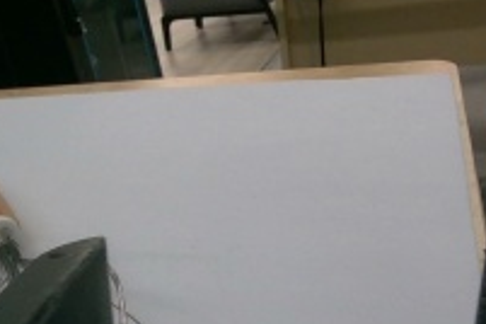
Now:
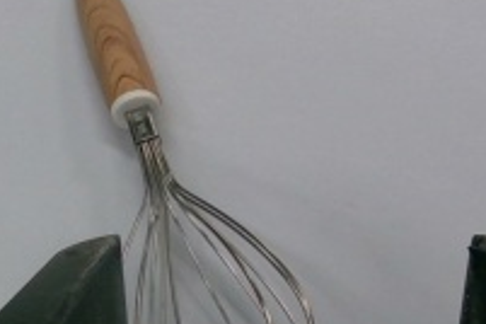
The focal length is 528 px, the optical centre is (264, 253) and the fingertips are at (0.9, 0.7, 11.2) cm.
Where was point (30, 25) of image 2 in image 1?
out of view
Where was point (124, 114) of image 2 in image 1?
out of view
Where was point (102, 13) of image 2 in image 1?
out of view
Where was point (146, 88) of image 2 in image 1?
[4, 215]
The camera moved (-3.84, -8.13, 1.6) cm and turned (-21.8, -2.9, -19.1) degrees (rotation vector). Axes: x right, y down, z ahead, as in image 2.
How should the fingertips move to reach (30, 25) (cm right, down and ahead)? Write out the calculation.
In image 1: out of view, so can't triangulate
Depth ≈ 26.2 cm
Right of the camera ≈ -11.8 cm
Down from the camera ≈ -11.4 cm
From the fingertips = (right, down, depth) - fingertips = (-11.8, -11.4, 26.2) - (0.9, 0.7, 11.2) = (-12.7, -12.1, 15.0) cm
Is that point where the fingertips would close? no
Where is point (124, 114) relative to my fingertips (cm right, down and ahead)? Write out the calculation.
In image 1: out of view, so can't triangulate
Depth ≈ 20.7 cm
Right of the camera = (x - centre x) · depth / focal length = (124 - 264) · 20.7 / 528 = -5.5 cm
Down from the camera = (y - centre y) · depth / focal length = (114 - 253) · 20.7 / 528 = -5.4 cm
From the fingertips = (right, down, depth) - fingertips = (-5.5, -5.4, 20.7) - (0.9, 0.7, 11.2) = (-6.4, -6.1, 9.5) cm
Is that point where the fingertips would close? no
